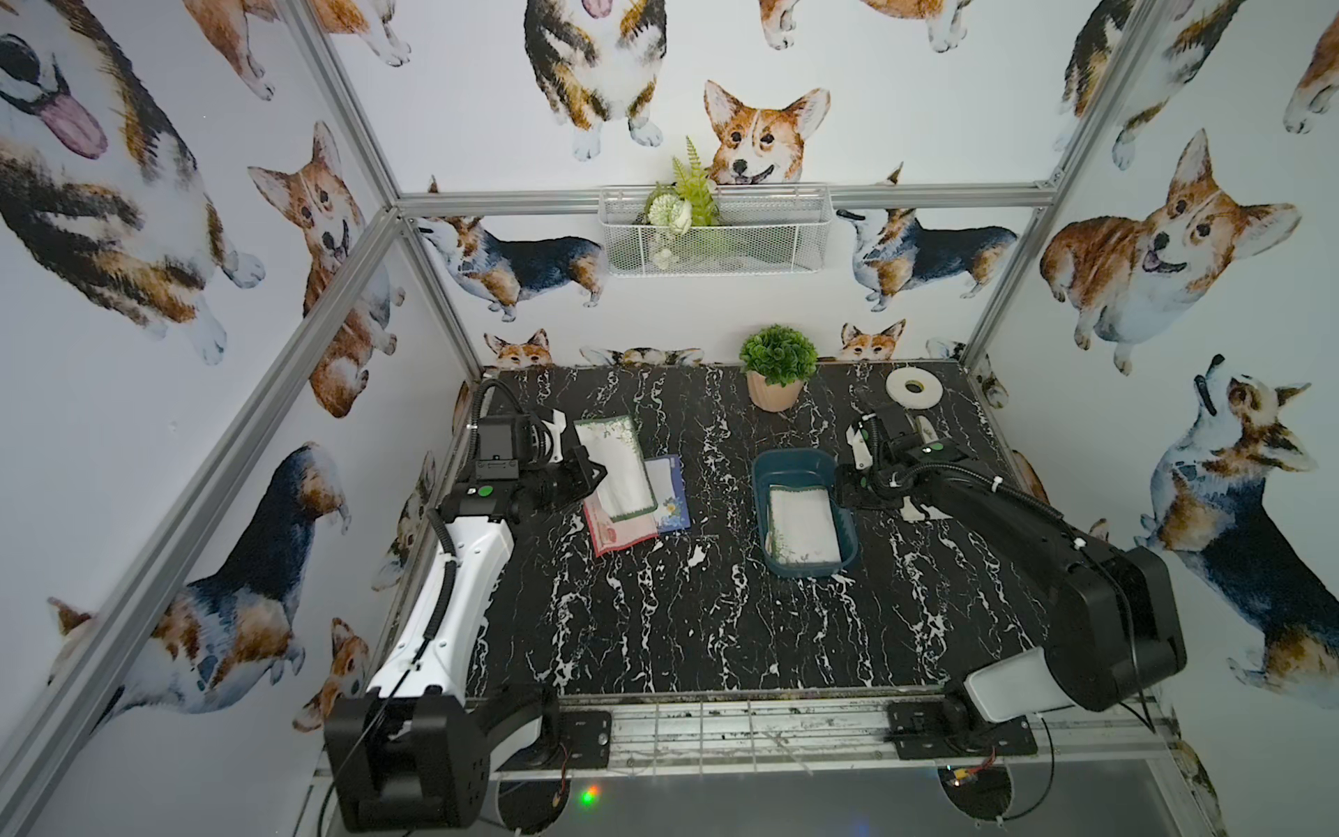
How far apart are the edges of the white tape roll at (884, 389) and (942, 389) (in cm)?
13.3
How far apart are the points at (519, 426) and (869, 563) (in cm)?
64.5
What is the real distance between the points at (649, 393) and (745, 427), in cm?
23.5
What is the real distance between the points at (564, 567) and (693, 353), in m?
0.573
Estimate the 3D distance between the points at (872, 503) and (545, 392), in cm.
76.7
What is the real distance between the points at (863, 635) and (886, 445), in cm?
35.7
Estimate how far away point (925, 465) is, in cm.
61.3
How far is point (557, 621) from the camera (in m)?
0.864
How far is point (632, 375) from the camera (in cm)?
123.0
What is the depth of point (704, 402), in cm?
117.7
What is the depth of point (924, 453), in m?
0.633
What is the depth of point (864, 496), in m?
0.776
